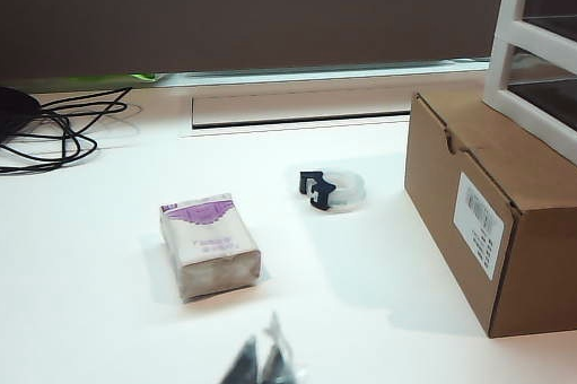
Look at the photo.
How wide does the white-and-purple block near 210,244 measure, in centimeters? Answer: 5.2 centimeters
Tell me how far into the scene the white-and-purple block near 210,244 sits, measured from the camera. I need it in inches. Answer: 12.8 inches
